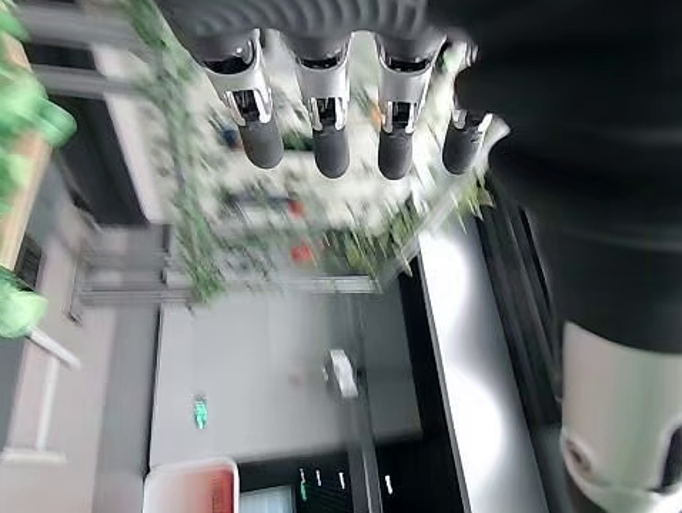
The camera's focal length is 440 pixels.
**What's the extra depth of point (241,57) beyond point (568,389) in metres? Reply in plain English.**
It's 0.030 m farther away.

**What's the extra depth of point (605,465) beyond point (498,63) in metres? Reply in plain English.**
It's 0.022 m farther away.

**What's the extra depth of point (400,126) beyond point (395,29) in metres? Reply in plain English.**
It's 0.083 m farther away.

**Where along the depth axis is point (654,215), counting from the camera in metres? Reply in plain English.**
Around 0.059 m.

**If I drew a straight line from point (395,29) to point (605,465), how long would it be in metres? Reply in plain English.**
Roughly 0.097 m.

**Between point (241,57) and point (654,215), what's the distance in metres? Reply in plain English.**
0.101 m

